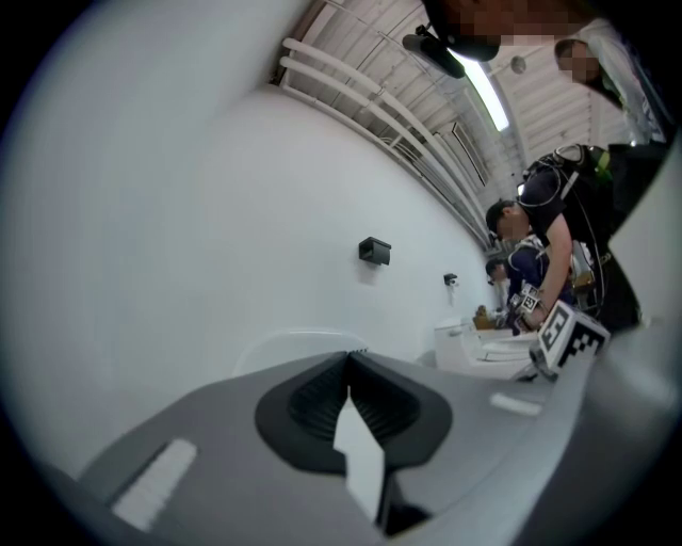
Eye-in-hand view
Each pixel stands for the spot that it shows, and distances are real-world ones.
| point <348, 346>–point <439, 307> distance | 1208mm |
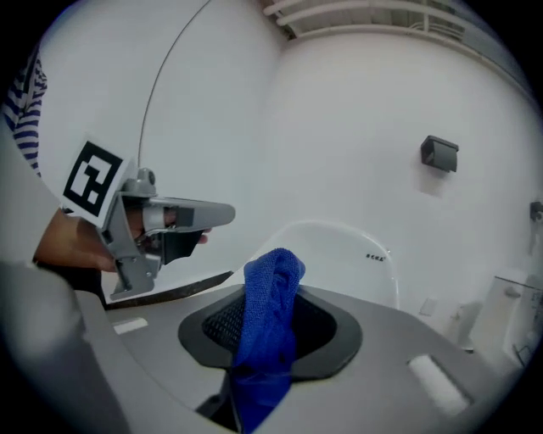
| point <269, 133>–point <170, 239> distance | 929mm |
